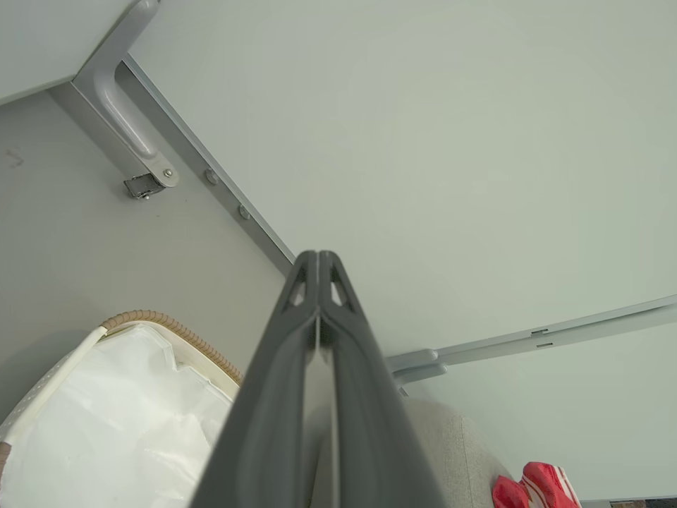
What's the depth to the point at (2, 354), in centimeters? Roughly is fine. around 35 centimetres
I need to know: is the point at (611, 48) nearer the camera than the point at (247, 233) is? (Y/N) Y
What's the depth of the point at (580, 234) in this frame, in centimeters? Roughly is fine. around 66 centimetres
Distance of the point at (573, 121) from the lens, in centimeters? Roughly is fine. around 53 centimetres
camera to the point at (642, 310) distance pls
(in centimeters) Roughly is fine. around 76 centimetres
